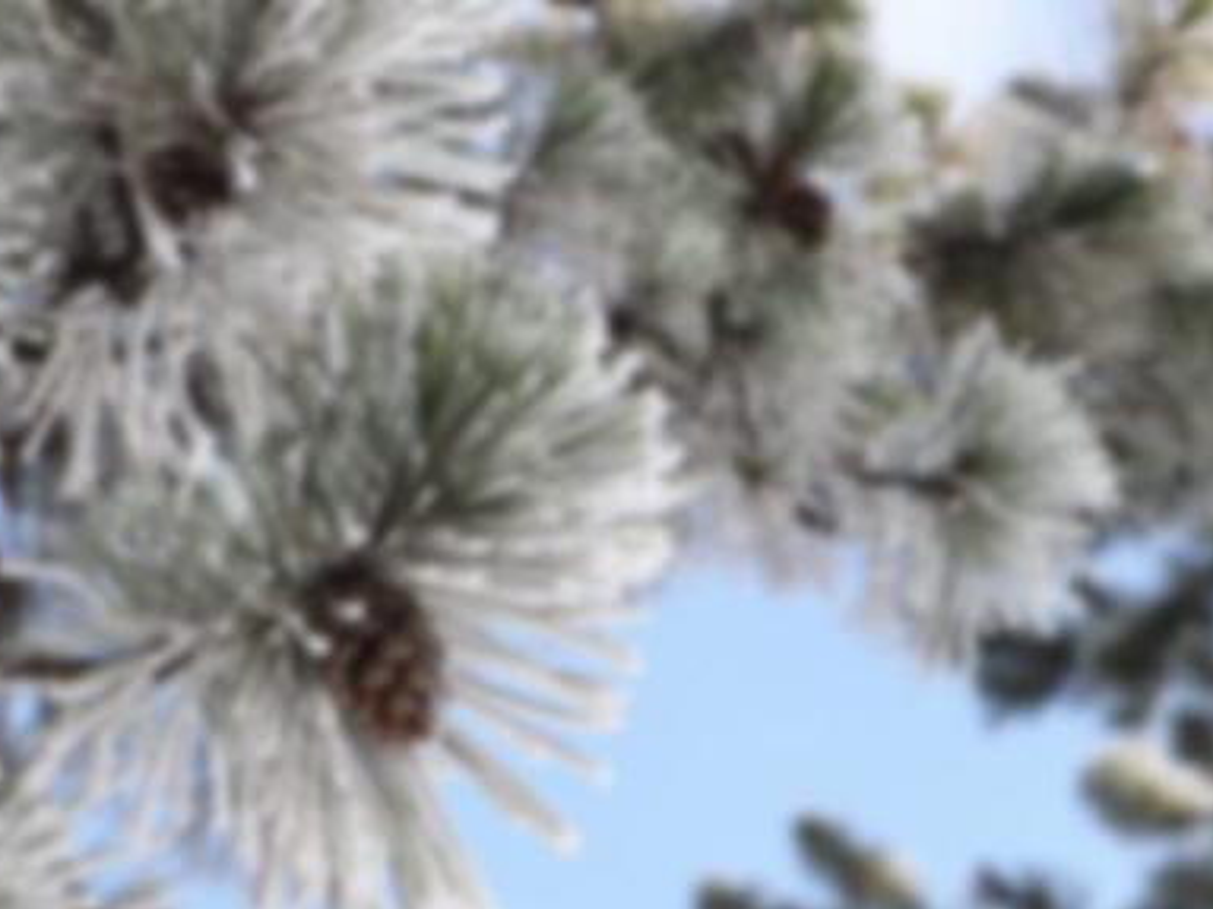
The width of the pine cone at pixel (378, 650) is 0.03m.
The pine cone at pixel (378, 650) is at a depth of 1.26m.
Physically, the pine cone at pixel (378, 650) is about 0.06m in length.
